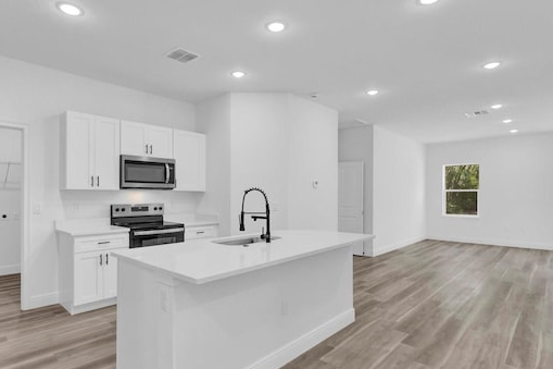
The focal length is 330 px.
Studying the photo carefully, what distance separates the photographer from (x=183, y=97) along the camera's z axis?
4.98 metres

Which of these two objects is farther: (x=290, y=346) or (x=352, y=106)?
(x=352, y=106)

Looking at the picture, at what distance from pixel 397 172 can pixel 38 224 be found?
7187 millimetres

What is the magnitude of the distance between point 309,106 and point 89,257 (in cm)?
368

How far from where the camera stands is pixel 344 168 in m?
7.43

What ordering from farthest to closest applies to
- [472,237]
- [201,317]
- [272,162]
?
[472,237] → [272,162] → [201,317]

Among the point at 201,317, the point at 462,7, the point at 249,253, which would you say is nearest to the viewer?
the point at 201,317

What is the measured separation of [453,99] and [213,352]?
5.12 m

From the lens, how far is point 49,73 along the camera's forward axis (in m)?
3.87

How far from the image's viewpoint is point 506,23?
9.96 feet

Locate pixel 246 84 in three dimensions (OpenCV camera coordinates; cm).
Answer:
(-41, -131, 444)

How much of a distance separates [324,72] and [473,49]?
1.51 m

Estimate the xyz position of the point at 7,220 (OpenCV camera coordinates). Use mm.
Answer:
(-4320, 577, 5104)

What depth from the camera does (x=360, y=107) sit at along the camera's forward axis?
573 centimetres

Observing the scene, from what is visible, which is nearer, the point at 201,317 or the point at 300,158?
the point at 201,317

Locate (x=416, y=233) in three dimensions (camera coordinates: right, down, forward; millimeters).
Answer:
(3738, 1328, 9173)

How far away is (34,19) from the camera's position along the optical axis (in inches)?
109

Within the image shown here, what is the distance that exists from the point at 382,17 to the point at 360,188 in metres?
4.61

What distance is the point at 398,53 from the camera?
143 inches

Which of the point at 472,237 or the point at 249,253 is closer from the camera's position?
the point at 249,253

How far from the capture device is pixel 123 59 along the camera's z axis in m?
3.61

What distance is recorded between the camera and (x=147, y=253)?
2205 millimetres

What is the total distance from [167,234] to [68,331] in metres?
1.49
